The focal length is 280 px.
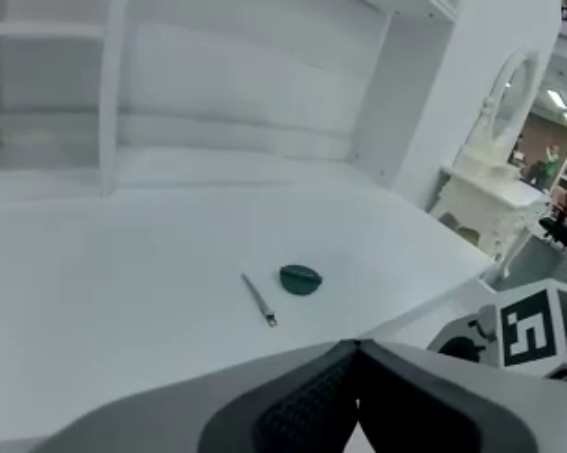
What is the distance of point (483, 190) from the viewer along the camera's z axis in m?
1.127

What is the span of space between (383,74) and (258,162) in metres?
0.478

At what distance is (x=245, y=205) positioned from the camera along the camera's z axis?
0.522 meters

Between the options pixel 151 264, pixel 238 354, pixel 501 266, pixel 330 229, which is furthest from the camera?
pixel 501 266

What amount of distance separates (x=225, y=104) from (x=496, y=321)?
0.708 meters

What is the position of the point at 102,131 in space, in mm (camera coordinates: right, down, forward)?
(-282, -137, 396)

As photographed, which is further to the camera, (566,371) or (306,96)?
(306,96)

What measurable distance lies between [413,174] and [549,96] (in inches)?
187.94

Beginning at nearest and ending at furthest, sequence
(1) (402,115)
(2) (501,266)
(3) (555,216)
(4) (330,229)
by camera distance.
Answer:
(4) (330,229) → (1) (402,115) → (2) (501,266) → (3) (555,216)

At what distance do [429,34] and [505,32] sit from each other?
2.797 feet

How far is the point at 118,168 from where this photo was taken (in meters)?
0.519

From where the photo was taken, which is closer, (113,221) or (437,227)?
(113,221)

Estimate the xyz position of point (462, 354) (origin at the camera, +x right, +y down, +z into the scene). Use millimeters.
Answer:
(184, 143, 245)

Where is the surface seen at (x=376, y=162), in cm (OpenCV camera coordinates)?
(28.7, -20.1, 82.4)

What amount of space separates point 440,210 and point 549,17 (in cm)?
155.5

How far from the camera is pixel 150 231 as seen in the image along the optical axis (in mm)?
403

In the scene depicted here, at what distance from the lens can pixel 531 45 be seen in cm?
104.4

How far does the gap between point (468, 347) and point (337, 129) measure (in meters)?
0.764

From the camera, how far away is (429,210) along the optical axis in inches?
57.02

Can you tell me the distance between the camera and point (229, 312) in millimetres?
312

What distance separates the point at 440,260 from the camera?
0.485 m

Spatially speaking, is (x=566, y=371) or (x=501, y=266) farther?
(x=501, y=266)

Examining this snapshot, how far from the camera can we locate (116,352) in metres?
0.244
